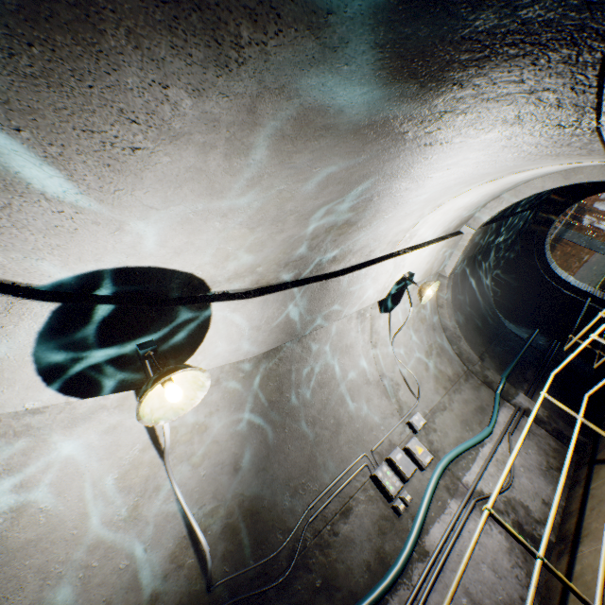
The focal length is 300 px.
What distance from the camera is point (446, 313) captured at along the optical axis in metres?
6.70

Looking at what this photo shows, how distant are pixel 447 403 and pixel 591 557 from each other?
2.59 metres

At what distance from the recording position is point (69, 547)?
7.27 feet

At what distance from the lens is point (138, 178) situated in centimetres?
129

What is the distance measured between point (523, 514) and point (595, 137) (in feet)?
18.1

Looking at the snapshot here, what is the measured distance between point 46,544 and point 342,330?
3700mm

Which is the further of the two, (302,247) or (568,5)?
(302,247)

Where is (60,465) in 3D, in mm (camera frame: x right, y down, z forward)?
(-1747, 1179, 2188)

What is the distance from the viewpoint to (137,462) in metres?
2.63

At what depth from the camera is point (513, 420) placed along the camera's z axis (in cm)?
595

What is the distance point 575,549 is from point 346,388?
11.2ft

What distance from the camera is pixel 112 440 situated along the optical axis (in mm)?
2459

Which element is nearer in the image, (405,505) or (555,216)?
(405,505)

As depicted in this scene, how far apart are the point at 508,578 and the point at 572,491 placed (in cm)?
206

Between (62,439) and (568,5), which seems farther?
(62,439)

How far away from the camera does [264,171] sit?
4.57ft

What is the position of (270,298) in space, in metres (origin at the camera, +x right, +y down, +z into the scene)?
(-0.30, -0.04, 2.89)

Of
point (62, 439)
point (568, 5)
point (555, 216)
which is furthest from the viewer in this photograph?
point (555, 216)

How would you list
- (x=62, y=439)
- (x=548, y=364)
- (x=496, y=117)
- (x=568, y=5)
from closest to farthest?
(x=568, y=5) < (x=496, y=117) < (x=62, y=439) < (x=548, y=364)

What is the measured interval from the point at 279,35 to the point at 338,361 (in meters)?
4.29

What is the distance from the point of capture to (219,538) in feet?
9.93

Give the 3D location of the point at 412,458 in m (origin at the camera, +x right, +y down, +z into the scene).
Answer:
(1.72, 2.45, 4.73)

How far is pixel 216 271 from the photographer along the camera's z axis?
2.29m
